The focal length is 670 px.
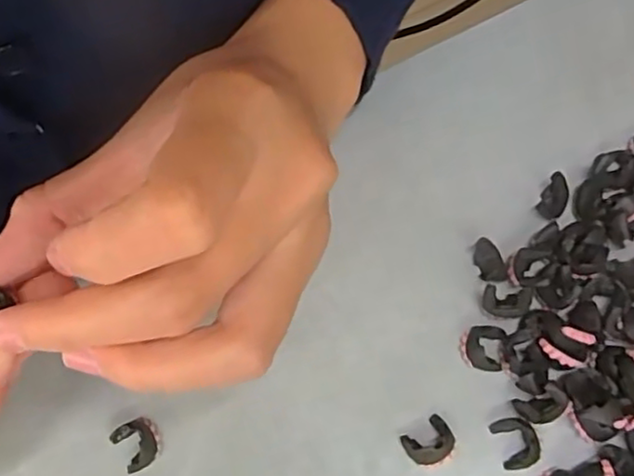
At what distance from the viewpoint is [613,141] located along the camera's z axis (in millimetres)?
275

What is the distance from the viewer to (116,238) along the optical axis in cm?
12.9

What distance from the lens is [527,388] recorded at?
0.712 feet

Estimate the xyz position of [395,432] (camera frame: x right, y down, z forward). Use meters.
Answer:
(0.025, 0.064, 0.217)

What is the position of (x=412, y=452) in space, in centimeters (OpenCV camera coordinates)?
(2.9, 6.8, 21.0)

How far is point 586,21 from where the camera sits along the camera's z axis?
30.5 centimetres

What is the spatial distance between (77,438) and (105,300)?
0.091 metres

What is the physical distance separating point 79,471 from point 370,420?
0.096 meters

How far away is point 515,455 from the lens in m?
0.211

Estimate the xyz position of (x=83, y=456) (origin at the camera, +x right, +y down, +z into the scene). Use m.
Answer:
(-0.077, 0.071, 0.209)

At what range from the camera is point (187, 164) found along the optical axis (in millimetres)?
130

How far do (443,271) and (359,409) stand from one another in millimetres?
60

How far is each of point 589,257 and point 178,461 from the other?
15.4 cm

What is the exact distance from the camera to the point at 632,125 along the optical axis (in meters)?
0.276

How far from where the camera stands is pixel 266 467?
21.1 cm

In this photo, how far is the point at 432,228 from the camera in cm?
25.4
